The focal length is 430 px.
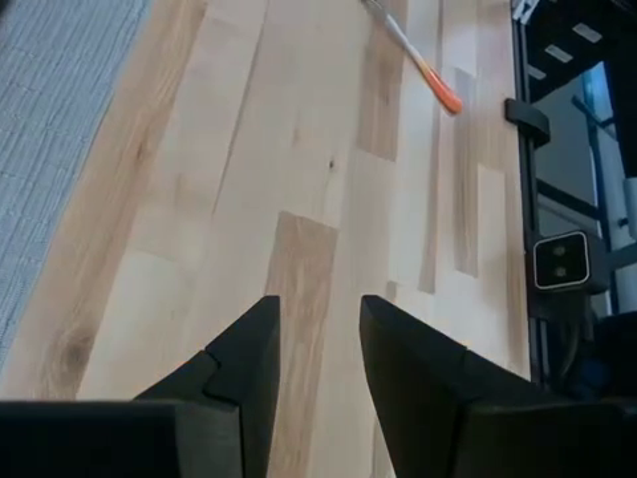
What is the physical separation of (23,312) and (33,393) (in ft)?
0.132

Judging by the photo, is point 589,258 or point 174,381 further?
point 589,258

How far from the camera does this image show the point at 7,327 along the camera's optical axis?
0.653 feet

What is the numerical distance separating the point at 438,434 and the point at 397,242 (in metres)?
0.268

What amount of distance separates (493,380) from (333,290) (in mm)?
227

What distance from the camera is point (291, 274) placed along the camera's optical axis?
0.922 ft

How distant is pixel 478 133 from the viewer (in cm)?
41.6

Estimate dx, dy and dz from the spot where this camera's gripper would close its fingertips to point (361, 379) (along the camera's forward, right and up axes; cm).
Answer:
(17.2, 2.6, -7.1)

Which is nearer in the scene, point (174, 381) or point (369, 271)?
point (174, 381)

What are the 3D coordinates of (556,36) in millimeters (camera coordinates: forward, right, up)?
(644, 341, 291)

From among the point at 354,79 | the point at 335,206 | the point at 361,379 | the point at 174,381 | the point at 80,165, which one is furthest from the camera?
the point at 354,79

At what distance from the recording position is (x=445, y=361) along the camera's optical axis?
0.072 metres

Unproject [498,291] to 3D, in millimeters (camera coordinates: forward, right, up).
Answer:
(363, 146, -43)

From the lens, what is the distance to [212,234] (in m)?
0.264

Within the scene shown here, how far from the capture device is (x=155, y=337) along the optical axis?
0.230m

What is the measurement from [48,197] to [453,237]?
0.955ft

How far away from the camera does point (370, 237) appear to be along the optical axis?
1.052ft

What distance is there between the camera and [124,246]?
9.33 inches

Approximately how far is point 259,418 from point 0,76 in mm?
269

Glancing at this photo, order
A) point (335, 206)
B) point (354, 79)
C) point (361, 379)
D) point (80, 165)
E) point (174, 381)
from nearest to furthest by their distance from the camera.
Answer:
point (174, 381)
point (80, 165)
point (361, 379)
point (335, 206)
point (354, 79)

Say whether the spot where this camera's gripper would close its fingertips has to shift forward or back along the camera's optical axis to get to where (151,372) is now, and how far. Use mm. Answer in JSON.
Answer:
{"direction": "forward", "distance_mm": 114}

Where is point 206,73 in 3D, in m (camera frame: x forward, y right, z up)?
(0.299, -0.080, 0.117)

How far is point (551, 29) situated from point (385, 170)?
466 mm

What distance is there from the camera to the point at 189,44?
30.0 cm

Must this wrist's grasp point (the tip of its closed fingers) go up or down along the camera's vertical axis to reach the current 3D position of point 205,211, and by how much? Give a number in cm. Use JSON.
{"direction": "up", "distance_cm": 3.7}

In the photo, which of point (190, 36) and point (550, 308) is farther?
point (550, 308)

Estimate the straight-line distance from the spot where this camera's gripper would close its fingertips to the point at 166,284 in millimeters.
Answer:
159
